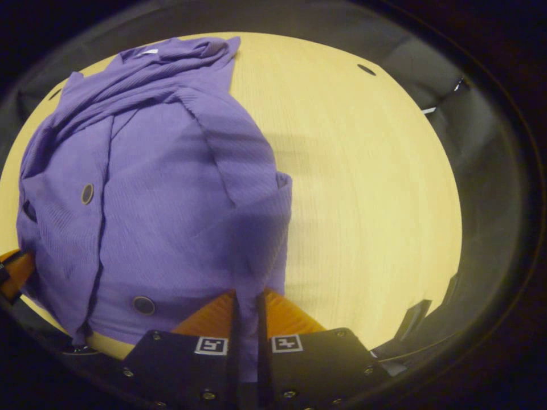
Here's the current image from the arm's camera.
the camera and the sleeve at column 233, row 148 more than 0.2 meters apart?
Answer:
no
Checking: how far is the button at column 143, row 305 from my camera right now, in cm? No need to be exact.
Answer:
10 centimeters
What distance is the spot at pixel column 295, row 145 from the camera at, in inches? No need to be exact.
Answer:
7 inches
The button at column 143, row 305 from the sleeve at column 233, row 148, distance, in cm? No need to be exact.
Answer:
17 centimeters
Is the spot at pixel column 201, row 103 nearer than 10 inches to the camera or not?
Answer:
yes
